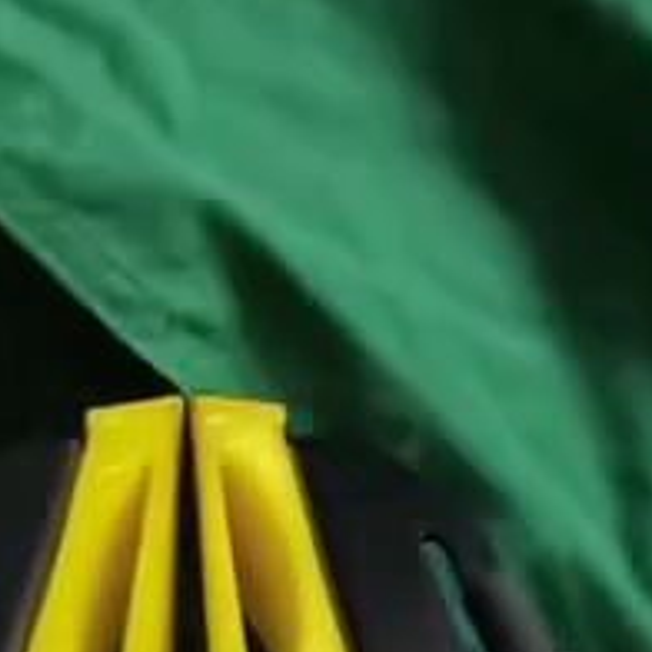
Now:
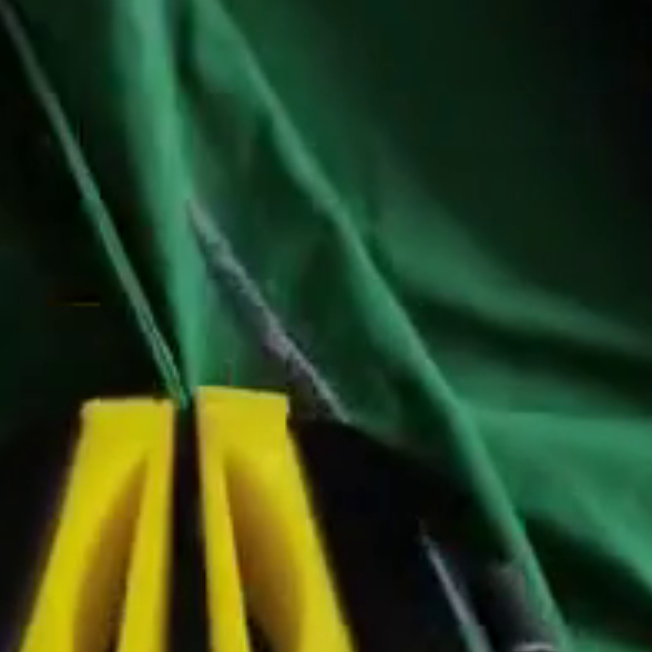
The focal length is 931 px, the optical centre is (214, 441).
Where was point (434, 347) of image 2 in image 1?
out of view
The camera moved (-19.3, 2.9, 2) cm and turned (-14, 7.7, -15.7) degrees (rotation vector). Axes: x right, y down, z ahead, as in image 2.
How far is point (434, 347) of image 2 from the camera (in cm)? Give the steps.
Same point in image 1: out of view, so can't triangulate
Depth ≈ 24.1 cm
